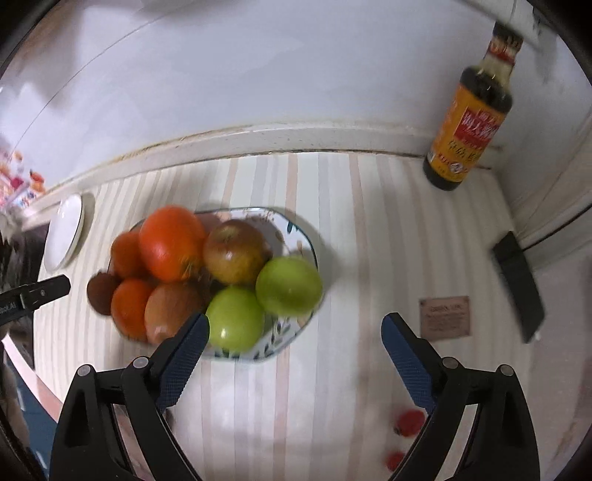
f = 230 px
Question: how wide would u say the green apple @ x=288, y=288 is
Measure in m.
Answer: 0.054 m

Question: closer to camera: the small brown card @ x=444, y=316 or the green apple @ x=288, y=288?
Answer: the green apple

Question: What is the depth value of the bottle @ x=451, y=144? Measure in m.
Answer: 0.198 m

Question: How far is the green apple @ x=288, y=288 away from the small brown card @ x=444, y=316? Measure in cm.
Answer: 18.4 cm

